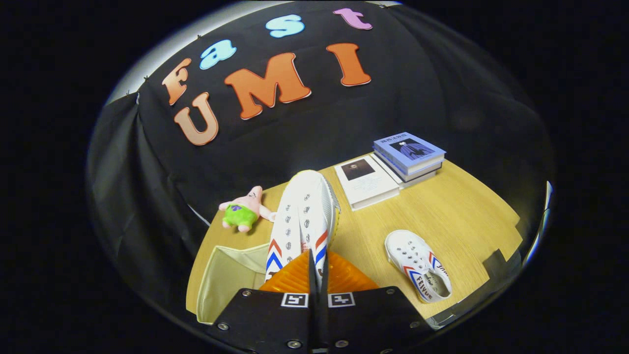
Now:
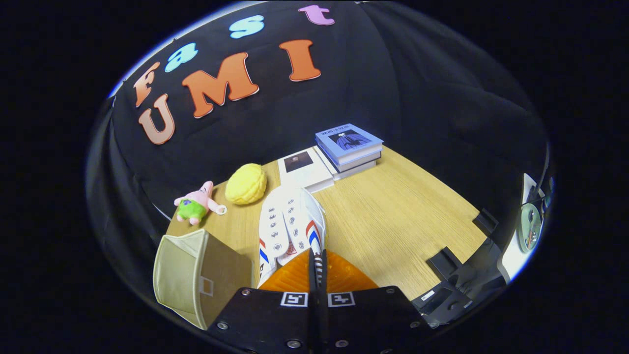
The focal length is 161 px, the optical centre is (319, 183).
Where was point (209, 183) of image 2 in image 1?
[258, 188]
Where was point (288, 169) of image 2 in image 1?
[349, 177]
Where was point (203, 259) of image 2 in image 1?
hidden
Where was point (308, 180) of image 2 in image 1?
[376, 189]
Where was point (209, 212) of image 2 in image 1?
[260, 219]
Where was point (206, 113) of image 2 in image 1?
[255, 115]
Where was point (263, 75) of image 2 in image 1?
[312, 78]
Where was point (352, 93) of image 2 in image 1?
[401, 101]
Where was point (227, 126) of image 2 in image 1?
[278, 129]
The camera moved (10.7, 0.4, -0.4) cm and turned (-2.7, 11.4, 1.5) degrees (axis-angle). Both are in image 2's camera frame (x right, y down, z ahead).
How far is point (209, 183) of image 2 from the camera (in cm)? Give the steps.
Match in image 1: (258, 188)
Lens distortion: too large to triangulate
Estimated depth ~ 62.2 cm
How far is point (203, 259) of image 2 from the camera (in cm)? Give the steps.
Match in image 1: hidden, so can't triangulate
Estimated depth ~ 18.0 cm
